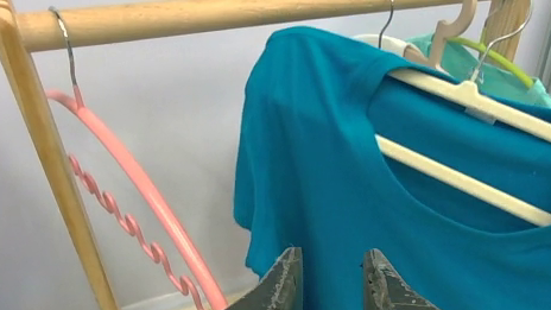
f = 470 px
Query: If we only count the gripper's forward direction, how far is the rail near <207, 12> from the fingertips?
Result: Looks like 280 mm.
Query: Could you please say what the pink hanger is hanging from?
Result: The pink hanger is hanging from the wooden bar at the top of the rack.
Query: Where's the rail near <207, 12> relative to the claw, left or right?
Result: Left, I think.
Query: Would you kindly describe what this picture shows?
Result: A dark gripper is in front of a wooden clothes rack holding a teal shirt on a cream hanger, an empty pink hanger and some other hangers and pale green fabric, with a plain light wall behind.
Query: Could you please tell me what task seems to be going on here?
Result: The gripper seems to be handling clothes on a hanging rack.
